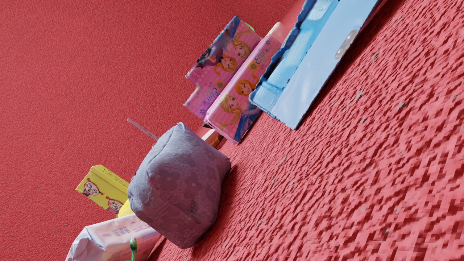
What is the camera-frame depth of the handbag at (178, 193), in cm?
45.9
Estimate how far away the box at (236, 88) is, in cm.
64.7
